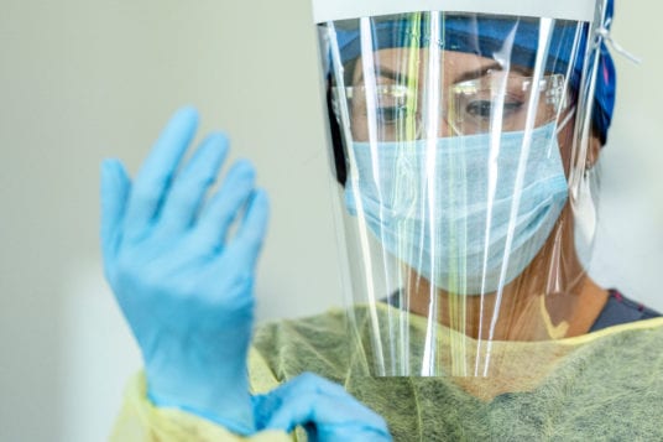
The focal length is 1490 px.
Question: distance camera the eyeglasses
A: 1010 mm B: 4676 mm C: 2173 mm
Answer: A

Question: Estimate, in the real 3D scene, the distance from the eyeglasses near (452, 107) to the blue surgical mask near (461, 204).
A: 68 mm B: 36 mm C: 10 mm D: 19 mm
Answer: A

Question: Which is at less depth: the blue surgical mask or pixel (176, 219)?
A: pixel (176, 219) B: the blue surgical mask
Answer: A

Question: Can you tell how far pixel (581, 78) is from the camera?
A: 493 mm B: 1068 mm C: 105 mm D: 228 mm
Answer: B

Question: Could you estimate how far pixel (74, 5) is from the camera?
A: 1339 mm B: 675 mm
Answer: A

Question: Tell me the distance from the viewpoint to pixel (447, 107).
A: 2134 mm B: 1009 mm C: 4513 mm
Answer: B

